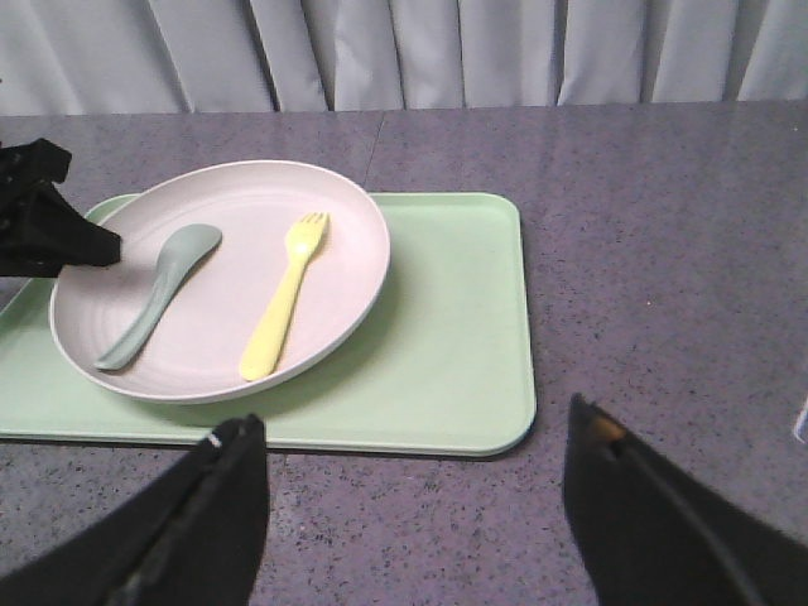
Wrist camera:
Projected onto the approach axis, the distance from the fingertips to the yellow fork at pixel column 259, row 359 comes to 26.7 centimetres.
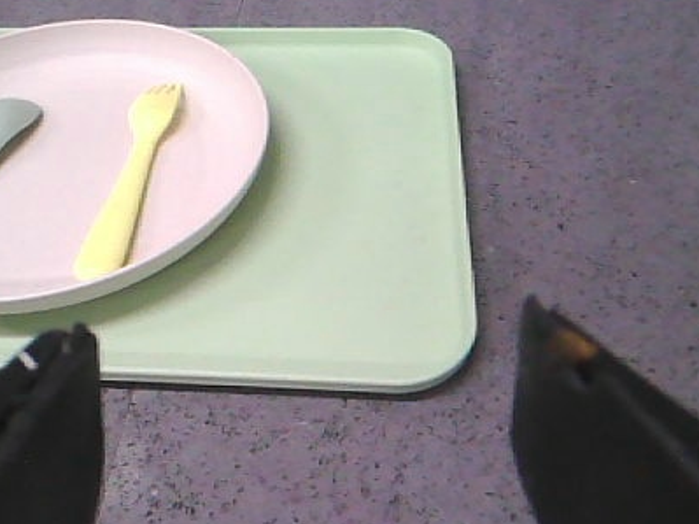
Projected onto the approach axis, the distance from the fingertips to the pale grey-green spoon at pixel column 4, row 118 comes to 35.3 centimetres.
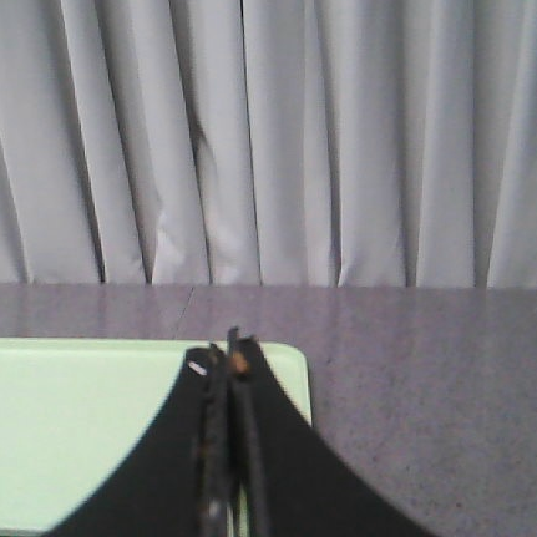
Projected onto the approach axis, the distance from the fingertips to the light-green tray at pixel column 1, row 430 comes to 31.3 centimetres.
